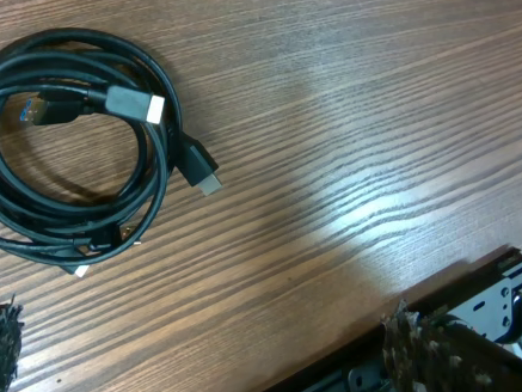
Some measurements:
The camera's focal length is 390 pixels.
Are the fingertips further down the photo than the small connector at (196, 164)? yes
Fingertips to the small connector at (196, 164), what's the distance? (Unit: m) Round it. 0.14 m
